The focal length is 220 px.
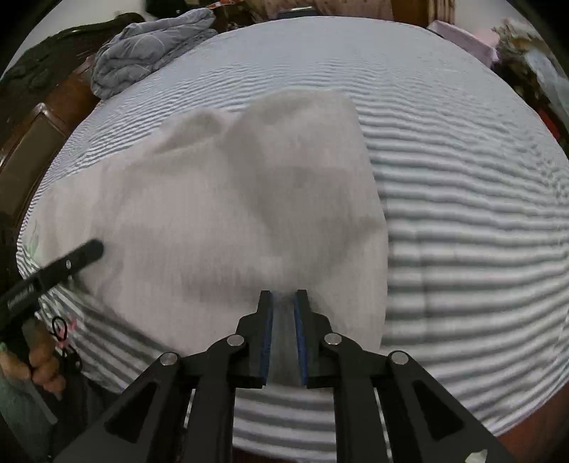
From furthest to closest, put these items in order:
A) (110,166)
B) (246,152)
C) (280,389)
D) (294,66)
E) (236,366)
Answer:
(294,66) → (110,166) → (246,152) → (280,389) → (236,366)

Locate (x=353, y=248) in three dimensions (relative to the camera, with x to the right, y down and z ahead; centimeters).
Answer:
(3.8, 0.3, 11.4)

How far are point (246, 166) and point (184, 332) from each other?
0.12 meters

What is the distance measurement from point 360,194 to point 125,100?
2.817 feet

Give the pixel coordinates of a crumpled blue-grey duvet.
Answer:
[149, 46]

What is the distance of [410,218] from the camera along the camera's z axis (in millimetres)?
135

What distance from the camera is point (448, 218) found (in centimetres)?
12.8

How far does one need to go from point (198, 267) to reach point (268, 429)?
0.377 feet

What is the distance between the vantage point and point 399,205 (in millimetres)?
141

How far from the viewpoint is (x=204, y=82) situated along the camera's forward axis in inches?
12.87

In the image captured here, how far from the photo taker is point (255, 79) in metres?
0.28

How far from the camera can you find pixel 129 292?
0.472 ft

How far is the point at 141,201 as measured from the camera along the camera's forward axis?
0.592 feet

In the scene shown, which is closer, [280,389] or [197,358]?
[197,358]

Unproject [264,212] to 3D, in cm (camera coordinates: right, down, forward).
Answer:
(-1.1, -1.8, 13.4)

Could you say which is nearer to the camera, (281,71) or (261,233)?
(261,233)

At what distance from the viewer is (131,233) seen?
0.17 m

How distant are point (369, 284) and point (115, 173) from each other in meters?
0.31
